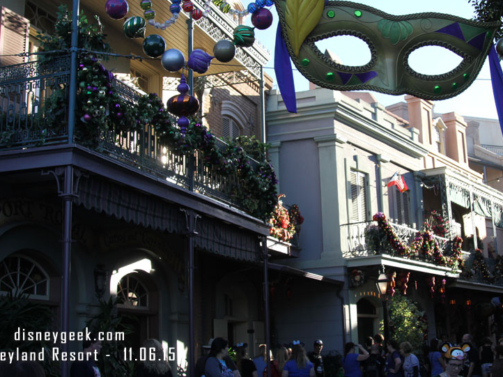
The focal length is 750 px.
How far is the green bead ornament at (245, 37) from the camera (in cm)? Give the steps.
Edges: (244, 25), (244, 47)
Physical size ≈ 25.9 cm
Apparent size = 47 - 25 = 22 px
Distance = focal length * physical size / apparent size = 750 * 25.9 / 22 = 883.0 cm
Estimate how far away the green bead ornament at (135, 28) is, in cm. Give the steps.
Edges: (122, 27), (146, 27)
Physical size ≈ 27.7 cm
Apparent size = 146 - 122 = 24 px
Distance = focal length * physical size / apparent size = 750 * 27.7 / 24 = 865.6 cm
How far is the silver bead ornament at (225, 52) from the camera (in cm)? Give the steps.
Edges: (224, 39), (224, 62)
Physical size ≈ 26.6 cm
Apparent size = 62 - 39 = 23 px
Distance = focal length * physical size / apparent size = 750 * 26.6 / 23 = 867.4 cm
